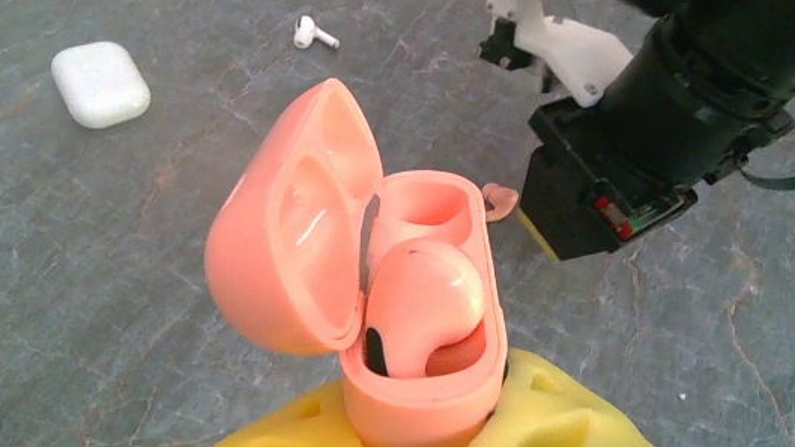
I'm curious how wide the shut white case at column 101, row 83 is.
Approx. 4.5 centimetres
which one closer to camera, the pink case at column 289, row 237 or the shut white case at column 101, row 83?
The pink case
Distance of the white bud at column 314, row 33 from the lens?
Approx. 41.7 centimetres
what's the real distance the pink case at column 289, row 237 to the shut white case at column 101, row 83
Approx. 31.6 centimetres
